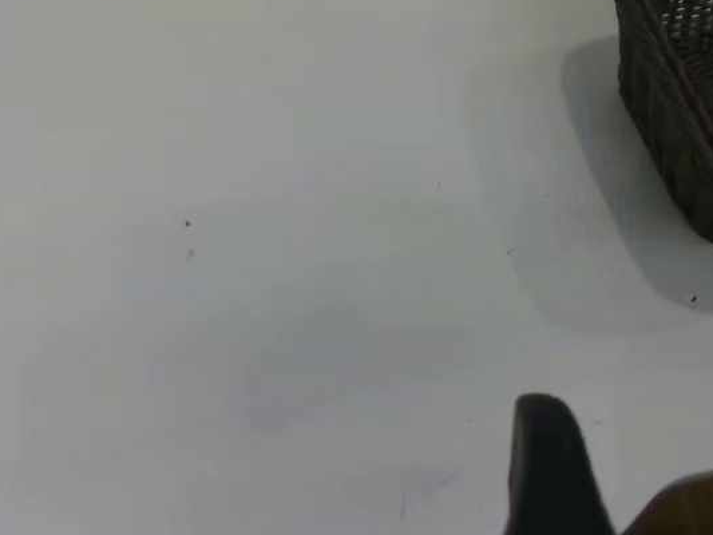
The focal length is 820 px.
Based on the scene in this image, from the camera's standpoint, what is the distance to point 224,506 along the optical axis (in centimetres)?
42.0

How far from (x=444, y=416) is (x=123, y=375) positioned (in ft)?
0.58

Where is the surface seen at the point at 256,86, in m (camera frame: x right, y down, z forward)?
(-0.066, -0.120, 0.545)

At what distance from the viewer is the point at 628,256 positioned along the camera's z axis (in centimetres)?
46.8

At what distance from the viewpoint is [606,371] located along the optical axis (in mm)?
437

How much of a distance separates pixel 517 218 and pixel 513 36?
0.14 m

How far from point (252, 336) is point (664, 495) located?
0.759 ft

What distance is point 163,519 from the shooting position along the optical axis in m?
0.42

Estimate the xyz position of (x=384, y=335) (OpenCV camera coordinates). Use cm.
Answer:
(1.6, 3.8, 45.6)

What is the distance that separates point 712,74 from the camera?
51.1 cm

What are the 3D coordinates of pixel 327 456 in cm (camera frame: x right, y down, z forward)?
(-1.5, 9.8, 42.7)

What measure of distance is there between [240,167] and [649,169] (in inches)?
9.92

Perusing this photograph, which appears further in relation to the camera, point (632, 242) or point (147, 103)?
point (147, 103)

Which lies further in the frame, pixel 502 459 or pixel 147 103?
pixel 147 103

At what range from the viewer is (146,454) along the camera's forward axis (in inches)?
17.14

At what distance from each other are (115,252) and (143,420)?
10.8 cm

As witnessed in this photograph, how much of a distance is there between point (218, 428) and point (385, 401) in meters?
0.09

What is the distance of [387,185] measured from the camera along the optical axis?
1.648 feet

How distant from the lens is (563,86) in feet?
1.73

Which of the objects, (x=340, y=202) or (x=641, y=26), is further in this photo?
(x=340, y=202)

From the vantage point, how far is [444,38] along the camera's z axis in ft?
1.81
